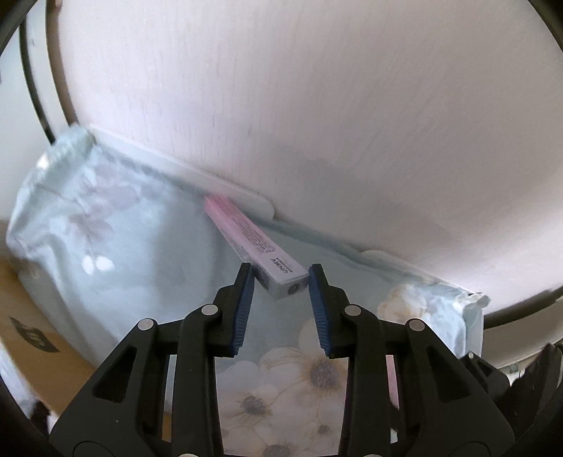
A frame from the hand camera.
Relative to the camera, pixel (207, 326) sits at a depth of 7.1 centimetres.
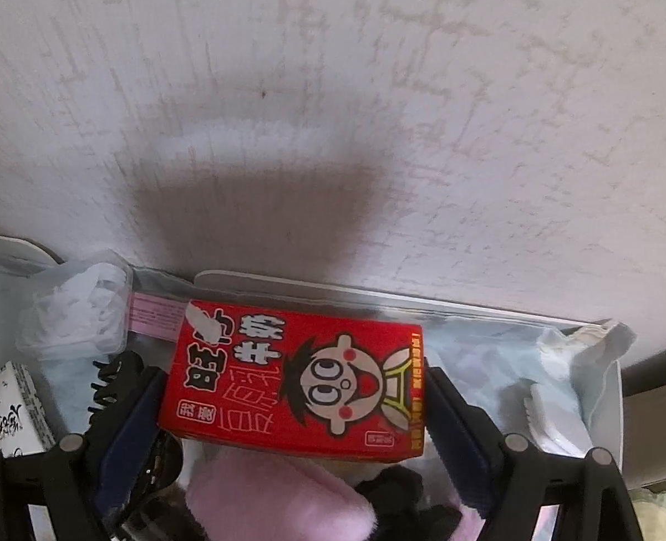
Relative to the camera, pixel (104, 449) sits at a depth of 6.0 centimetres.
